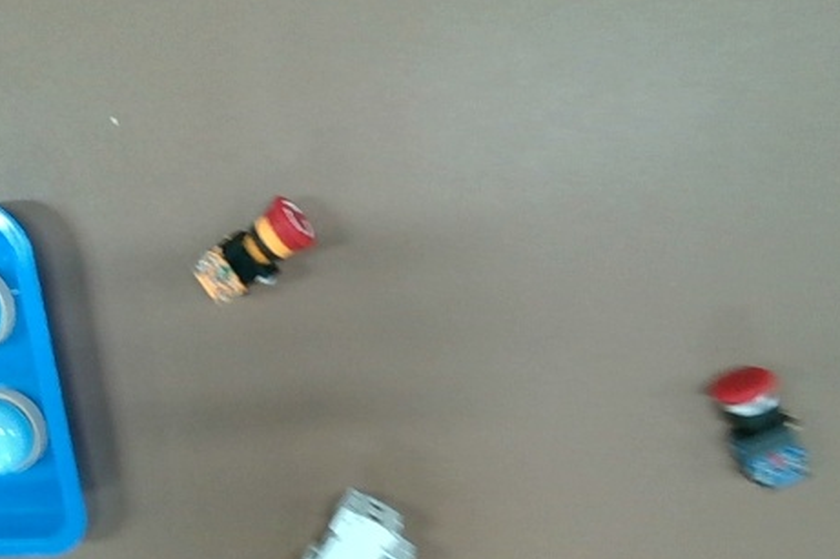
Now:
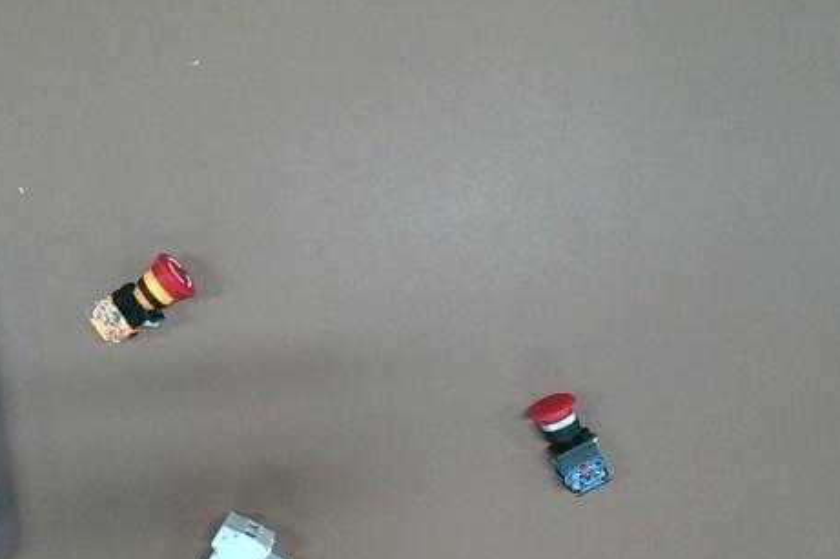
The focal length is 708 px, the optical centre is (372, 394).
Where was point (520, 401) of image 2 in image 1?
[697, 373]
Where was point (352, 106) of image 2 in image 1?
[512, 5]
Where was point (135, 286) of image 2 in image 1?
[247, 236]
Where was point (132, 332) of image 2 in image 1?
[242, 289]
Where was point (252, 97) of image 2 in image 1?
out of view
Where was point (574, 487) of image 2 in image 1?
[757, 477]
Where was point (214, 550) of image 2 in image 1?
[333, 534]
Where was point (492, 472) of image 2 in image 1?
[657, 454]
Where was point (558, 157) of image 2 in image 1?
[777, 66]
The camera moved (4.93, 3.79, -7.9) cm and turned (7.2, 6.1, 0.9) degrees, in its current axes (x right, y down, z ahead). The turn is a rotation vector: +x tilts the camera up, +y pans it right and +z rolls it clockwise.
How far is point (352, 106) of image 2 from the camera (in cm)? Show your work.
Match in image 1: (512, 5)
Lens distortion: small
Corrected for the turn = (512, 5) rotated by (-7.2, -6.1, -0.9) degrees = (424, 117)
Disparity in x = 424 - 352 = 72 px
Pixels from centre = 424 - 372 = 52 px
Depth = (focal length · move right - pixels from centre · move ahead) / disparity = (708 · 4.93 - 52 · (-7.9)) / 72 = (3490.44 - (-410.8)) / 72 = 3901.24 / 72 = 54.2 cm
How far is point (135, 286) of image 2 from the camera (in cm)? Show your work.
Match in image 1: (247, 236)
Lens distortion: small
Corrected for the turn = (247, 236) rotated by (-7.2, -6.1, -0.9) degrees = (169, 327)
Disparity in y = 327 - 286 = 41 px
Pixels from centre = 327 - 394 = -67 px
Depth = (focal length · move down - pixels from centre · move ahead) / disparity = (708 · 3.79 - (-67) · (-7.9)) / 41 = (2683.32 - 529.3) / 41 = 2154.02 / 41 = 52.5 cm
